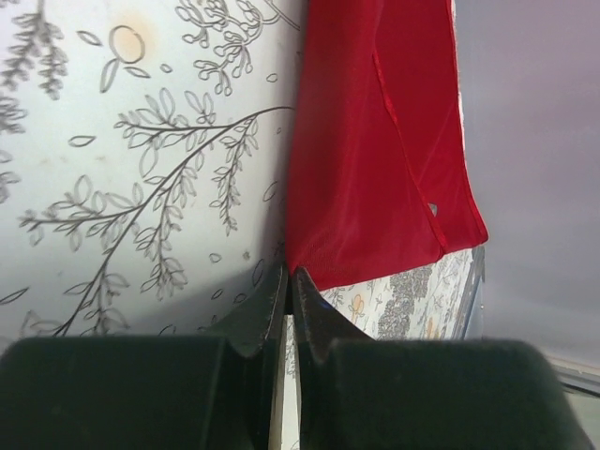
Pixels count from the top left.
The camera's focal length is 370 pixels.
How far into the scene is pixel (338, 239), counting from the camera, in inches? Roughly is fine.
approx. 7 in
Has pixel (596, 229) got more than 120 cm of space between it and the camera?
no
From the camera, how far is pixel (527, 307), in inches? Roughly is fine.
approx. 25 in
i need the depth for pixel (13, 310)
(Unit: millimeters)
approx. 78 mm
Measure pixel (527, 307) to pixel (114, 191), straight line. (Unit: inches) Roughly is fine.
approx. 29 in
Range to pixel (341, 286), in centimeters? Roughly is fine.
approx. 20 cm
